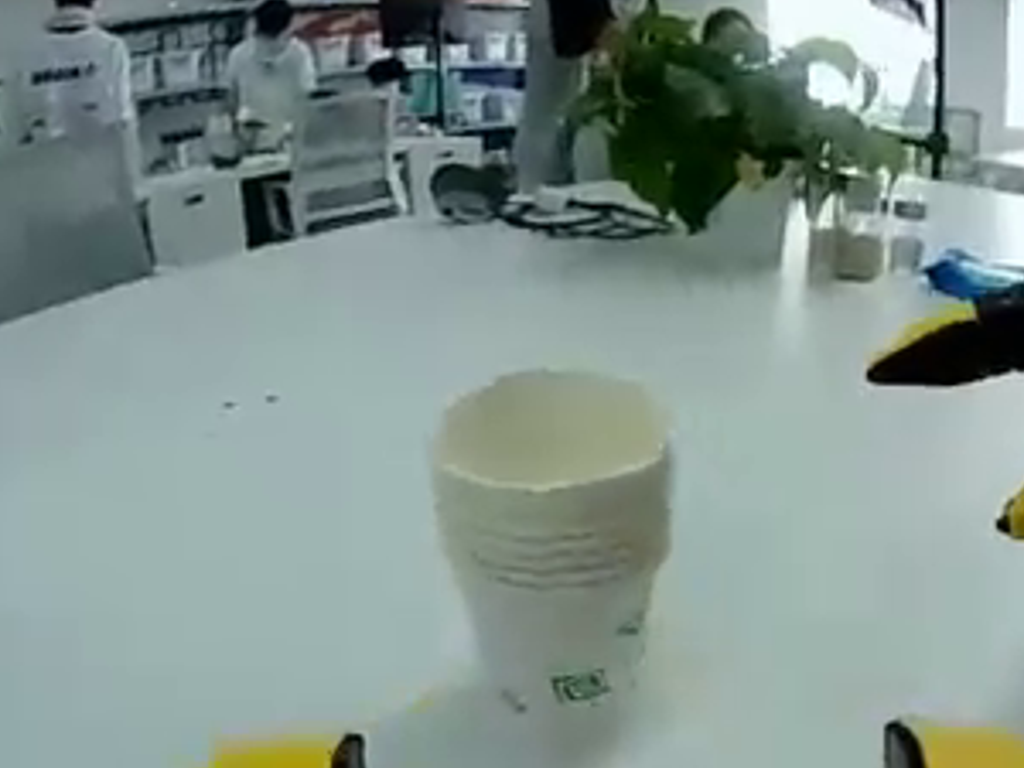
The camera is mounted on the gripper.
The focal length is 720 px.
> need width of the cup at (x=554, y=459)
roughly 6.3 cm
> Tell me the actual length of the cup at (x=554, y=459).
roughly 10.9 cm
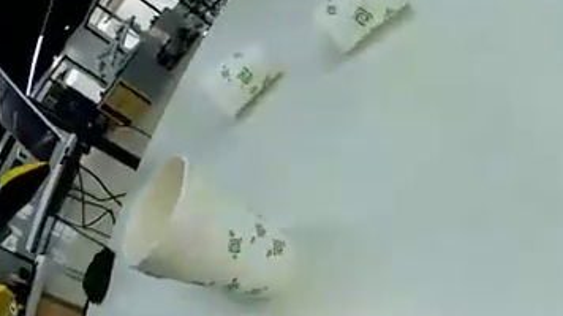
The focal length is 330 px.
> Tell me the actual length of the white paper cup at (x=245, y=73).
roughly 8.0 cm
